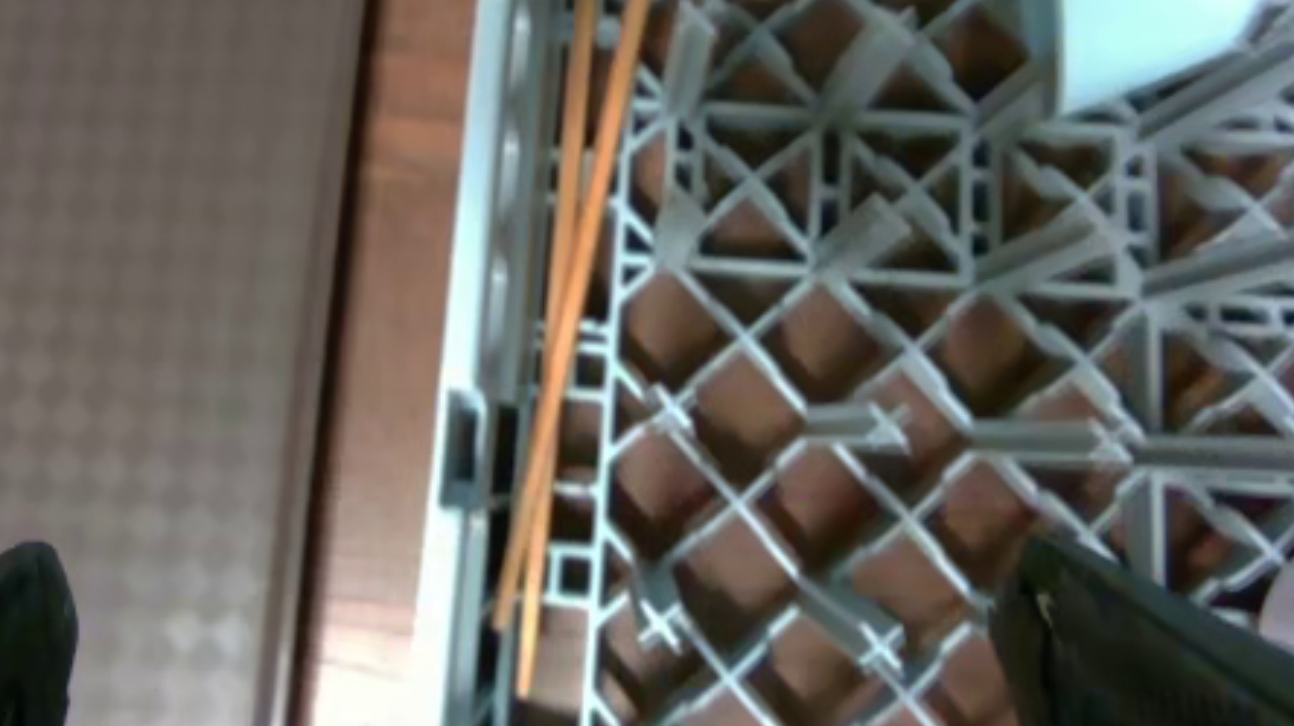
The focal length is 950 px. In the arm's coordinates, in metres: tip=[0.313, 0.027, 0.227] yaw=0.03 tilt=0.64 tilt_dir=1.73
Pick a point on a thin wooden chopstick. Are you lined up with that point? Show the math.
Thin wooden chopstick: at (523, 543)
Going straight down, the gripper lands at: (585, 517)
Error right in the picture: about -0.019 m
Error up in the picture: about -0.007 m
Picture right, in the arm's axes = (cos(yaw), sin(yaw)) = (cos(0.03), sin(0.03)) = (1.000, 0.030)
Picture up, in the arm's axes = (-sin(yaw), cos(yaw)) = (-0.030, 1.000)
Move = error right * picture right + error up * picture up = -0.019 * (1.000, 0.030) + (-0.007) * (-0.030, 1.000) = (-0.019, -0.008) m
Target = tip + move = (0.313, 0.027) + (-0.019, -0.008) = (0.294, 0.019) m
Length of the move = sqrt((-0.019)^2 + (-0.008)^2) = 0.021 m
Lined up (within 0.02 m)? 0.021 >= 0.02, so no
